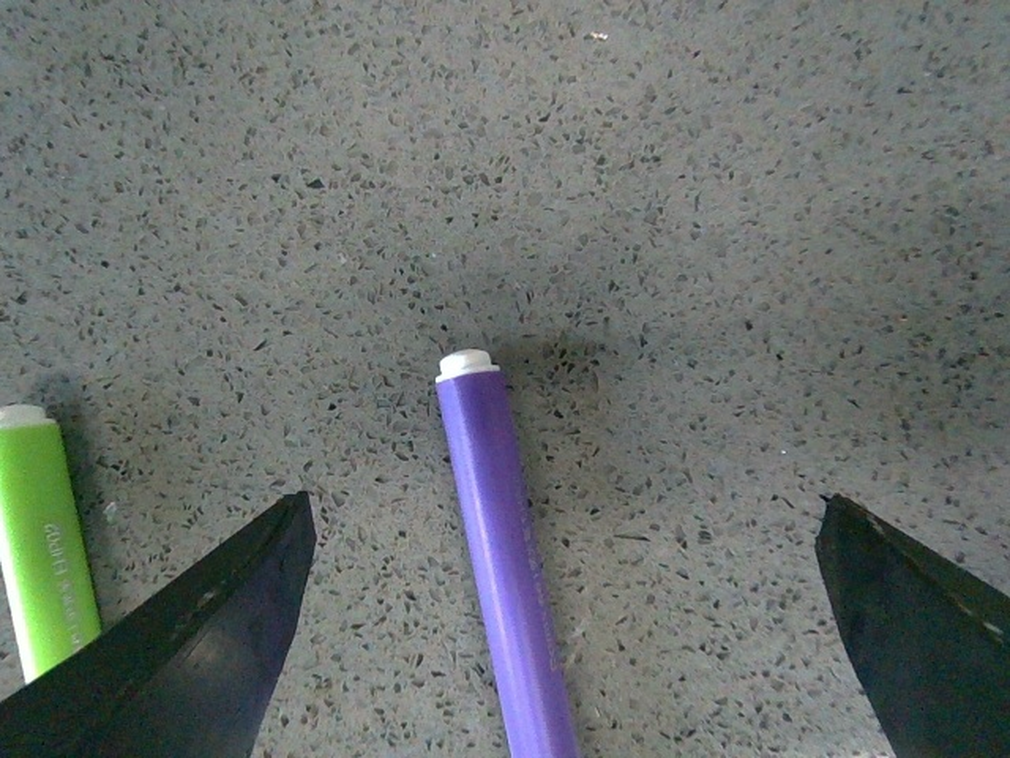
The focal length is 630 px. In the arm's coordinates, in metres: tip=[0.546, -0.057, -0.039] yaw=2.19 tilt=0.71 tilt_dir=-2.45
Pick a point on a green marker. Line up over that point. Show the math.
Green marker: at (48, 577)
Spot straight below the gripper: (551, 516)
Offset right in the picture ≈ -0.114 m
Offset up in the picture ≈ -0.016 m
Picture right, in the arm's axes = (cos(yaw), sin(yaw)) = (cos(2.19), sin(2.19)) = (-0.580, 0.814)
Picture up, in the arm's axes = (-sin(yaw), cos(yaw)) = (-0.814, -0.580)
Move = offset right × picture right + offset up × picture up = -0.114 × (-0.580, 0.814) + (-0.016) × (-0.814, -0.580) = (0.079, -0.084) m
Target = tip + move = (0.546, -0.057) + (0.079, -0.084) = (0.625, -0.141) m
Distance to move = √(0.079² + (-0.084)²) = 0.115 m
Lined up already (within 0.02 m)? 0.115 ≥ 0.02, so no
